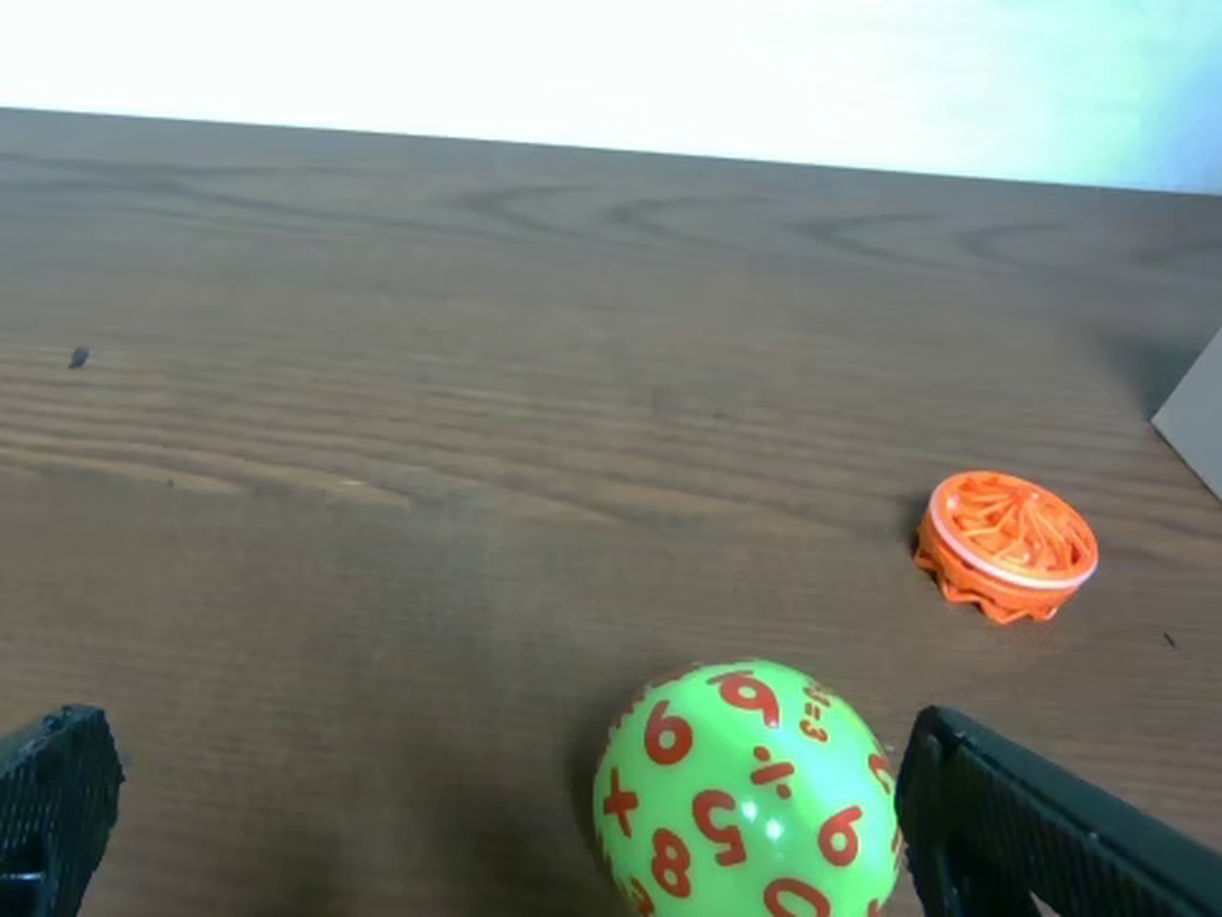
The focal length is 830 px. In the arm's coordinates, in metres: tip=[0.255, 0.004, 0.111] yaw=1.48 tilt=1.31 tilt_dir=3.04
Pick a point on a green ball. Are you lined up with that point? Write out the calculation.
Green ball: pixel (747, 780)
Where the gripper would land if it went straight down: below the image
Offset right in the image ~ 0.053 m
Offset up in the image ~ 0.029 m
Image right, in the arm's axes = (cos(yaw), sin(yaw)) = (cos(1.48), sin(1.48)) = (0.091, 0.996)
Image up, in the arm's axes = (-sin(yaw), cos(yaw)) = (-0.996, 0.091)
Move = offset right * image right + offset up * image up = 0.053 * (0.091, 0.996) + 0.029 * (-0.996, 0.091) = (-0.024, 0.055) m
New position = tip + move = (0.255, 0.004) + (-0.024, 0.055) = (0.231, 0.059) m
Length of the move = sqrt((-0.024)**2 + 0.055**2) = 0.060 m
Lined up (within 0.02 m)? 0.060 >= 0.02, so no
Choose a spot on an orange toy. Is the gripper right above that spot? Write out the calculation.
Orange toy: pixel (1006, 538)
Where the gripper would land if it went straight down: below the image
Offset right in the image ~ 0.173 m
Offset up in the image ~ 0.134 m
Image right, in the arm's axes = (cos(yaw), sin(yaw)) = (cos(1.48), sin(1.48)) = (0.091, 0.996)
Image up, in the arm's axes = (-sin(yaw), cos(yaw)) = (-0.996, 0.091)
Move = offset right * image right + offset up * image up = 0.173 * (0.091, 0.996) + 0.134 * (-0.996, 0.091) = (-0.118, 0.185) m
New position = tip + move = (0.255, 0.004) + (-0.118, 0.185) = (0.137, 0.189) m
Length of the move = sqrt((-0.118)**2 + 0.185**2) = 0.219 m
Lined up (within 0.02 m)? 0.219 >= 0.02, so no
